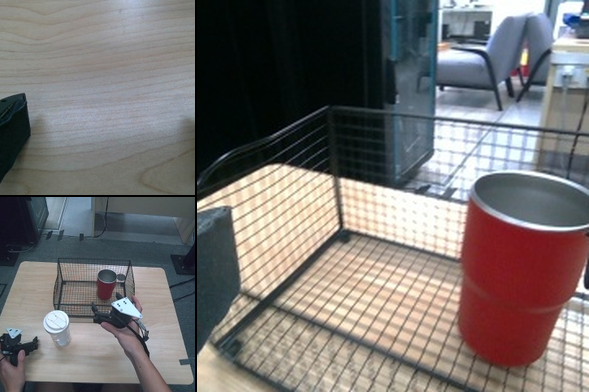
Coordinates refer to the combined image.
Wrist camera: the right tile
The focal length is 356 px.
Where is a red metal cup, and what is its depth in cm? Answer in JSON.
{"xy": [526, 270], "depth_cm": 21.2}
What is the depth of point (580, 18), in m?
1.539
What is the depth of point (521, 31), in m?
3.104
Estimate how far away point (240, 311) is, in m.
0.339
